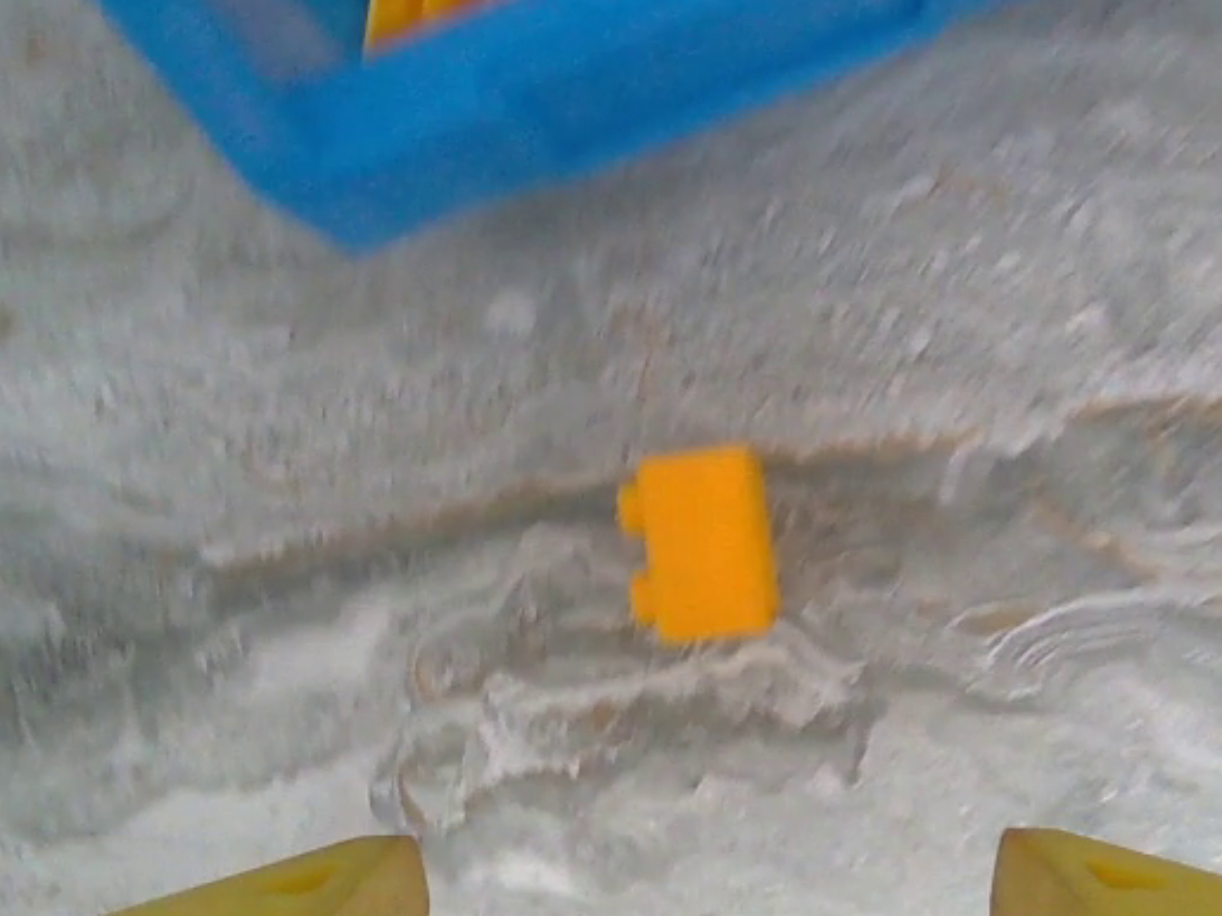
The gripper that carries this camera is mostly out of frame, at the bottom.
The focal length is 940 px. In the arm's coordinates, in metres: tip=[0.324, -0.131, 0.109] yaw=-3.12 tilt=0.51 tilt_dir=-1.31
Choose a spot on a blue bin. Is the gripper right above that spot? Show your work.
Blue bin: at (618, 58)
Spot straight below the gripper: (765, 732)
Error right in the picture ≈ -0.018 m
Error up in the picture ≈ 0.109 m
Picture right, in the arm's axes = (cos(yaw), sin(yaw)) = (cos(-3.12), sin(-3.12)) = (-1.000, -0.022)
Picture up, in the arm's axes = (-sin(yaw), cos(yaw)) = (0.022, -1.000)
Move = error right × picture right + error up × picture up = -0.018 × (-1.000, -0.022) + 0.109 × (0.022, -1.000) = (0.020, -0.109) m
Goal = tip + move = (0.324, -0.131) + (0.020, -0.109) = (0.344, -0.240) m
Distance to move = √(0.020² + (-0.109)²) = 0.111 m
Lined up (within 0.02 m)? 0.111 ≥ 0.02, so no
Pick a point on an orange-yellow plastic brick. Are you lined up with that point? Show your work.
Orange-yellow plastic brick: at (696, 506)
Spot straight below the gripper: (765, 732)
Error right in the picture ≈ -0.009 m
Error up in the picture ≈ 0.043 m
Picture right, in the arm's axes = (cos(yaw), sin(yaw)) = (cos(-3.12), sin(-3.12)) = (-1.000, -0.022)
Picture up, in the arm's axes = (-sin(yaw), cos(yaw)) = (0.022, -1.000)
Move = error right × picture right + error up × picture up = -0.009 × (-1.000, -0.022) + 0.043 × (0.022, -1.000) = (0.010, -0.043) m
Goal = tip + move = (0.324, -0.131) + (0.010, -0.043) = (0.334, -0.174) m
Distance to move = √(0.010² + (-0.043)²) = 0.044 m
Lined up (within 0.02 m)? 0.044 ≥ 0.02, so no
